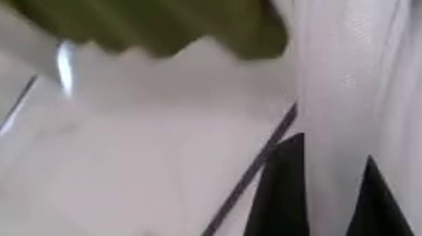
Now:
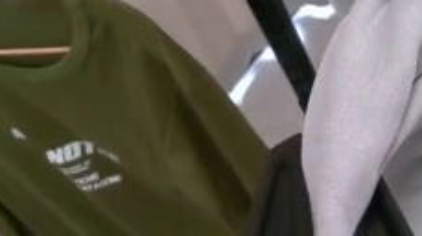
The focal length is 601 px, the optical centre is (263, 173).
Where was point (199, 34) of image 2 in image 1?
out of view
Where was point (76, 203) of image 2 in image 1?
out of view
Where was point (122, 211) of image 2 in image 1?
out of view
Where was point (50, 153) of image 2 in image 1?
out of view
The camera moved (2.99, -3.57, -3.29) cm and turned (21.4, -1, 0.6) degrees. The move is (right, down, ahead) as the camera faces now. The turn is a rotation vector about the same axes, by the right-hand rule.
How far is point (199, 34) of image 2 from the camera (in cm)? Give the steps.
In image 1: out of view, so can't triangulate
Depth ≈ 167.8 cm
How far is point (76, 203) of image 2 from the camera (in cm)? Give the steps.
In image 1: out of view, so can't triangulate
Depth ≈ 70.0 cm
